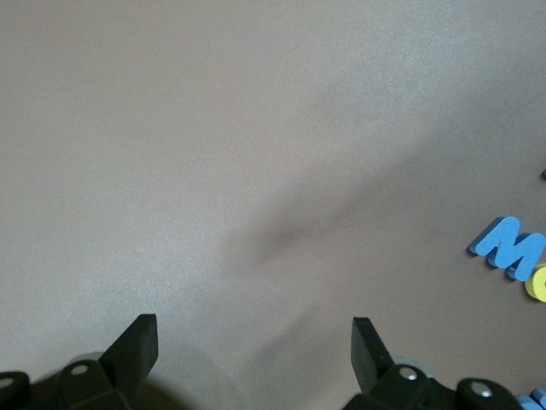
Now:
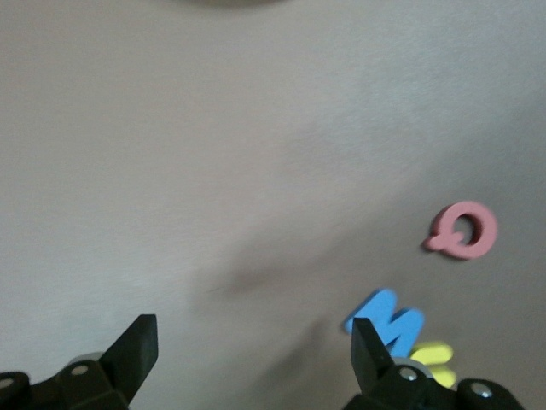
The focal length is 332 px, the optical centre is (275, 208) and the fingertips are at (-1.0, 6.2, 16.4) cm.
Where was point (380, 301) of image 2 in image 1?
[505, 226]
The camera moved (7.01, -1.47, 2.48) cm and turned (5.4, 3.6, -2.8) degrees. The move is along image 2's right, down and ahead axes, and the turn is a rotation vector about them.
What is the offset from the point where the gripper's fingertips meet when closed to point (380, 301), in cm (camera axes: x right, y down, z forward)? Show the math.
Same point in image 1: (505, 226)
Lens distortion: small
Without the rotation = (505, 226) rotated by (-5.4, -3.6, 2.8) degrees = (476, 267)
Disparity in x = 476 − 380 = 96 px
Pixels from centre = 476 − 275 = 201 px
Depth = (focal length × move right − pixels from centre × move ahead) / disparity = (332 × 7.01 − 201 × 2.48) / 96 = (2327.32 − 498.48) / 96 = 1828.84 / 96 = 19.1 cm
Right of the camera = (x − centre x) × depth / focal length = (380 − 275) × 19.1 / 332 = 6.0 cm
Down from the camera = (y − centre y) × depth / focal length = (301 − 208) × 19.1 / 332 = 5.4 cm
Offset = (right, down, depth) − fingertips = (6.0, 5.4, 19.1) − (-1.0, 6.2, 16.4) = (7.0, -0.8, 2.7) cm
Is that point where the fingertips would close? no
